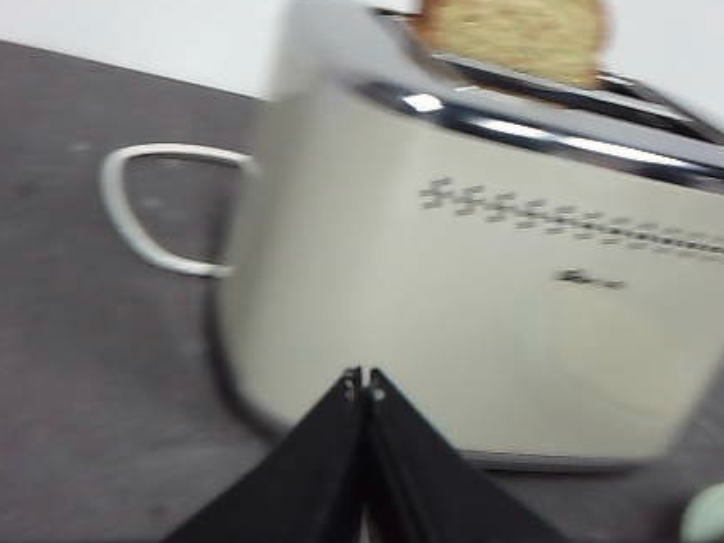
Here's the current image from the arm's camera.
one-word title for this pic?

Toaster

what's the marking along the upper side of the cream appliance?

a row of dark squiggly marks

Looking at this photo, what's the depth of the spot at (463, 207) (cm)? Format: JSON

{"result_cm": 29.3}

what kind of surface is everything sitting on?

It's a dark grey, slightly mottled flat surface.

